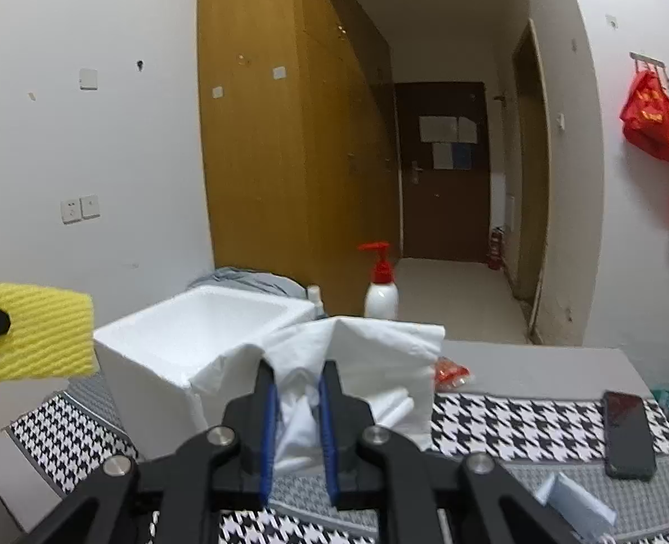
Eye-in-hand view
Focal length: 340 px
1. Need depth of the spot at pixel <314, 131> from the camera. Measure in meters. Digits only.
1.57
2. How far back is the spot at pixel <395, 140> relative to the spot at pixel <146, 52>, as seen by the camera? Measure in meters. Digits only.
2.44
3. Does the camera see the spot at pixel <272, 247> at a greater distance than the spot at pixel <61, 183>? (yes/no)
Yes
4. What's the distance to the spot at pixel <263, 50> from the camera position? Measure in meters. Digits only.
1.38
